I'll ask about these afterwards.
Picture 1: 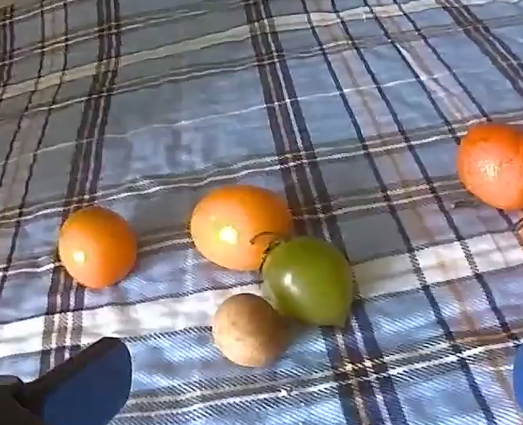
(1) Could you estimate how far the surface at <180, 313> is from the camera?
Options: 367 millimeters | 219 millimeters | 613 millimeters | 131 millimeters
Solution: 219 millimeters
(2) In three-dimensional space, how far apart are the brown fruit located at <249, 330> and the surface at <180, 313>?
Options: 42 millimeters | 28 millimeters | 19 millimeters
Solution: 42 millimeters
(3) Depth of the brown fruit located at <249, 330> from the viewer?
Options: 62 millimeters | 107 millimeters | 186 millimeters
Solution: 186 millimeters
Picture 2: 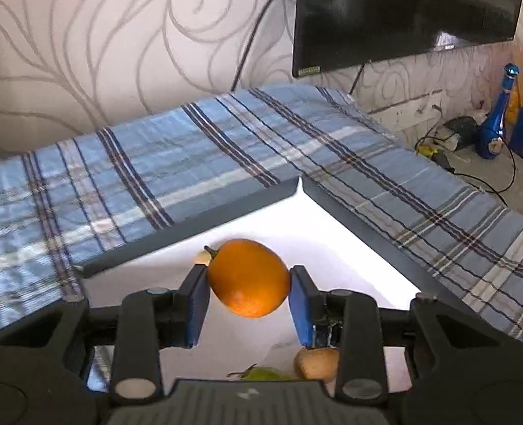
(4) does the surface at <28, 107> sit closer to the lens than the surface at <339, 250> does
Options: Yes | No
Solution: No
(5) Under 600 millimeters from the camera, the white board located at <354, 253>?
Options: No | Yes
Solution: Yes
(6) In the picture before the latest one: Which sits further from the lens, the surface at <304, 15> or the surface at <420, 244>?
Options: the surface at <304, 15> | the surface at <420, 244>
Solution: the surface at <304, 15>
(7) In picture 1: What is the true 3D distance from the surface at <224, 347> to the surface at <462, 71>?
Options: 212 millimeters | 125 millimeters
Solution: 212 millimeters
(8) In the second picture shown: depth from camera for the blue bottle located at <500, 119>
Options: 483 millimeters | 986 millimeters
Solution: 986 millimeters
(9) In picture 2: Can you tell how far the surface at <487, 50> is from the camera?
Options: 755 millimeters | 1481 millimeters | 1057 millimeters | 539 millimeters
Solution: 1057 millimeters
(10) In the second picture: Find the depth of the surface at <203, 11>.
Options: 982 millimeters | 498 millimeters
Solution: 498 millimeters
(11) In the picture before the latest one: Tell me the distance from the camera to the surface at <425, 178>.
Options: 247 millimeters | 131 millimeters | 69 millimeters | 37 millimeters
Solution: 247 millimeters
